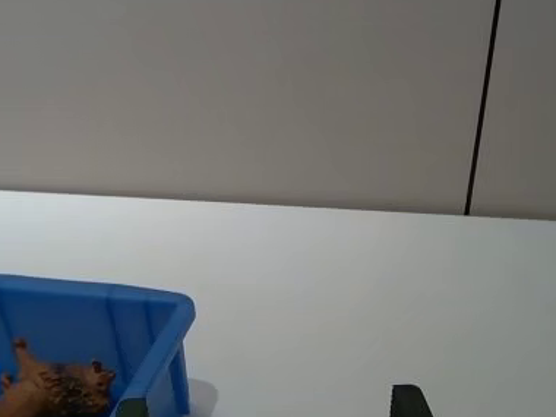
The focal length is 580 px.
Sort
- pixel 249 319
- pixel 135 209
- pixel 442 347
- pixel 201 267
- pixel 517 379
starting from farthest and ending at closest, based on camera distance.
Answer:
1. pixel 135 209
2. pixel 201 267
3. pixel 249 319
4. pixel 442 347
5. pixel 517 379

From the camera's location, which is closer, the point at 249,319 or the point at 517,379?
the point at 517,379

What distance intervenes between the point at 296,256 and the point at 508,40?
0.244m

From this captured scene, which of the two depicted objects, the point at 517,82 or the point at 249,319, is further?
the point at 517,82

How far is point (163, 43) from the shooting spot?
53.2 cm

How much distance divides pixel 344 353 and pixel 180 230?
8.57 inches

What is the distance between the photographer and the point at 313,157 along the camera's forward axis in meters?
0.553

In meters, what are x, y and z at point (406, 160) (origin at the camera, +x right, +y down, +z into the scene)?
(0.117, -0.043, 0.539)

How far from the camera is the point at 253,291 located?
0.443 metres

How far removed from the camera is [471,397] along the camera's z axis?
34.1 centimetres

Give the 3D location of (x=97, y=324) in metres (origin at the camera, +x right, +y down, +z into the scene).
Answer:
(-0.105, 0.067, 0.327)

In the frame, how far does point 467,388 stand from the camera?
34.8 centimetres

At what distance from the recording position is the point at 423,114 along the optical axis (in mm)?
519

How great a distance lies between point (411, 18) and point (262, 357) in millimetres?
301

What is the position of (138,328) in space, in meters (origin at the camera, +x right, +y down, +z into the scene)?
(-0.080, 0.069, 0.323)

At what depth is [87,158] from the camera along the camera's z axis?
595 millimetres

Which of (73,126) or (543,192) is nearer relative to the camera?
(543,192)

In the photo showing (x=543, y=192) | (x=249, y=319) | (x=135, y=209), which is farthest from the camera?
(x=135, y=209)

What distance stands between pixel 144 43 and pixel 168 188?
0.467 feet

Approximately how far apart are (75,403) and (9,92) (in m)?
0.385

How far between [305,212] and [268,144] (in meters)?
0.074

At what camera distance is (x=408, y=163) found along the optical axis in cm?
54.0

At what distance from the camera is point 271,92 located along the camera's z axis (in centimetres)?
53.4
